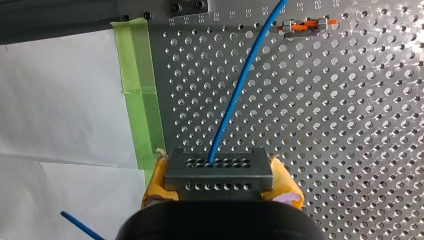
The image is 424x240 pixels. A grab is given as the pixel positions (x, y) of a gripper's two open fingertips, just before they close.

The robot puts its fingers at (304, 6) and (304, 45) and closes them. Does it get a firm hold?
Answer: Yes

